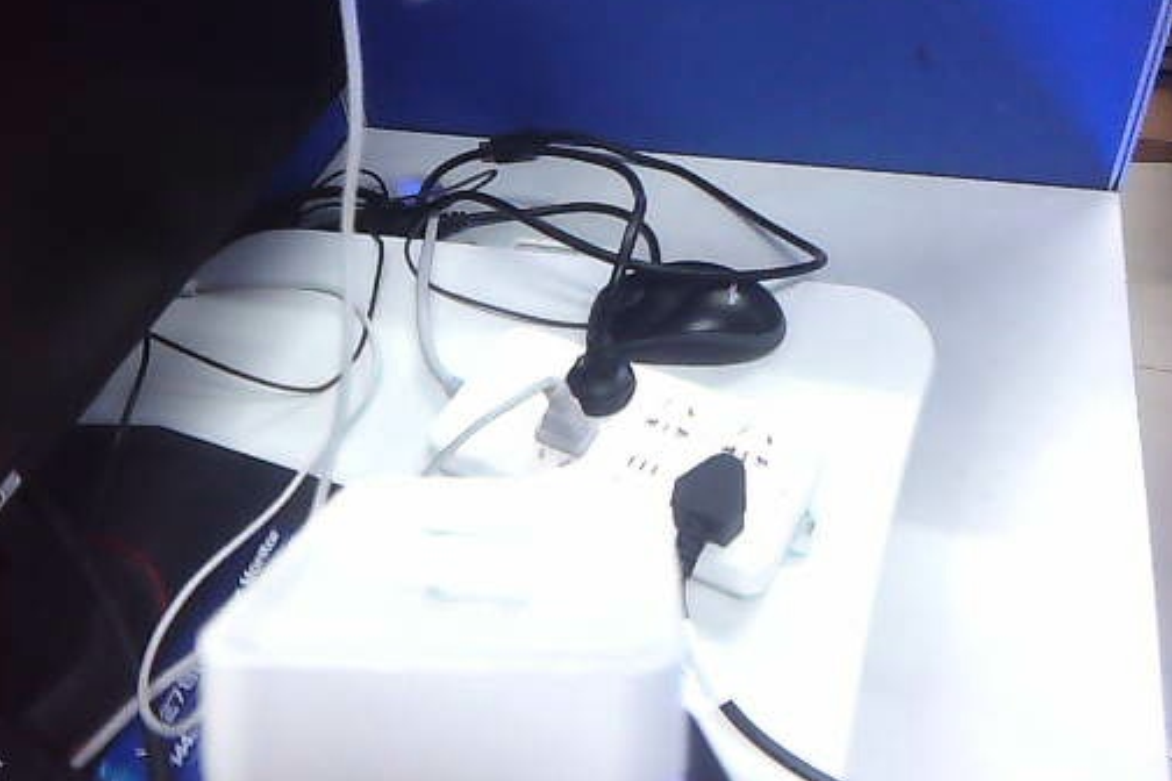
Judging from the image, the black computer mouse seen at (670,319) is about 3.8 inches long.
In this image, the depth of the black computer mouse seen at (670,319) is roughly 22.9 inches.
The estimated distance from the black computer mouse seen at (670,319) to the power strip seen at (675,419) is 2.8 inches.
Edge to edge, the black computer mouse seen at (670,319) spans 1.8 inches.
